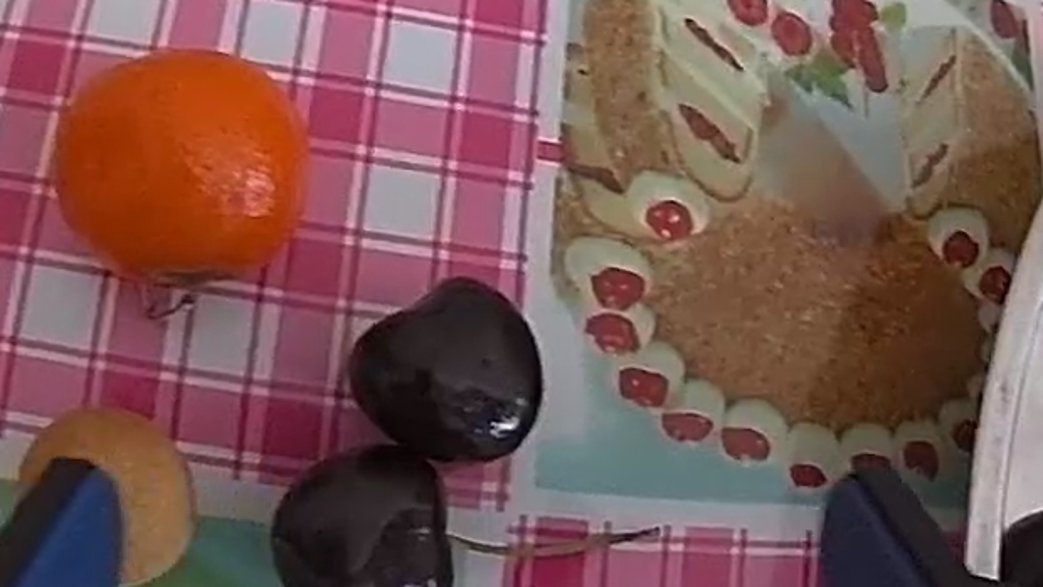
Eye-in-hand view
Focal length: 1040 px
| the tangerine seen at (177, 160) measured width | 35 millimeters |
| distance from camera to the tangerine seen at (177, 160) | 132 millimeters |
